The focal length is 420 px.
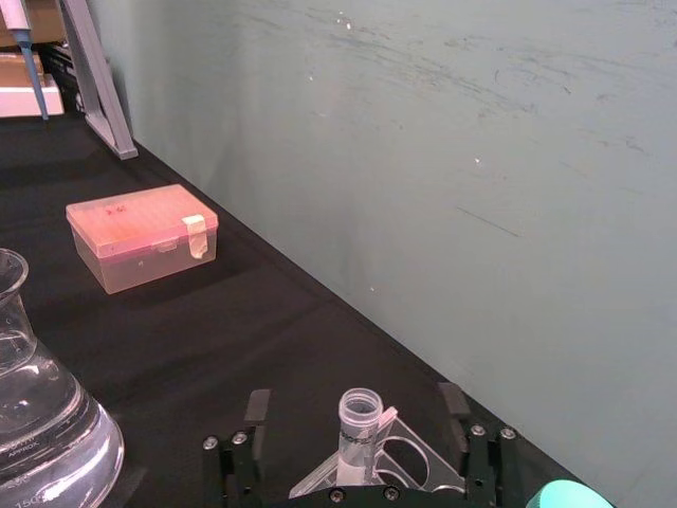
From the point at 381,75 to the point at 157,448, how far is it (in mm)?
646

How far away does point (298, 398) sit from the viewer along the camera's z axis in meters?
0.321

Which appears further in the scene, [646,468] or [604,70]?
[646,468]

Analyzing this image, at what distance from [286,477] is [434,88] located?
1.933ft

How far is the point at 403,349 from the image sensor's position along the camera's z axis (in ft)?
1.254

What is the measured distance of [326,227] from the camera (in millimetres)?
935

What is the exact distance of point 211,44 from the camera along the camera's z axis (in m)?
1.002

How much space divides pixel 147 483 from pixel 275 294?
0.649ft

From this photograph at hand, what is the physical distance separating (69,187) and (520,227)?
0.624 metres

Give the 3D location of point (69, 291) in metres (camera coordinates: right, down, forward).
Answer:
(-0.241, 0.033, 0.372)

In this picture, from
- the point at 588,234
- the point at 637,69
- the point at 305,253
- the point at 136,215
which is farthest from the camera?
the point at 305,253

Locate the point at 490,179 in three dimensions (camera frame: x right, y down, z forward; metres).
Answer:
(0.235, -0.116, 0.638)

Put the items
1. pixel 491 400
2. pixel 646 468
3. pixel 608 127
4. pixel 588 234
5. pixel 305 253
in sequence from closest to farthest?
1. pixel 608 127
2. pixel 588 234
3. pixel 646 468
4. pixel 491 400
5. pixel 305 253

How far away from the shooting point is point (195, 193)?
55.3 cm

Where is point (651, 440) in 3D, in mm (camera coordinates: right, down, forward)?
(459, 272, 604)

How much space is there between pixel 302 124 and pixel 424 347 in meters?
0.531

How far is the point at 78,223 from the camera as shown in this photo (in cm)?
37.2

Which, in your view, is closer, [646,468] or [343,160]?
[646,468]

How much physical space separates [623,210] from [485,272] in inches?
8.89

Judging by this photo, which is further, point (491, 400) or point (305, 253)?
point (305, 253)

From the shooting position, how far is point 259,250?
0.469 m

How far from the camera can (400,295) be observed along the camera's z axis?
852 millimetres

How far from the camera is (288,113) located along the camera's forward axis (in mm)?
894
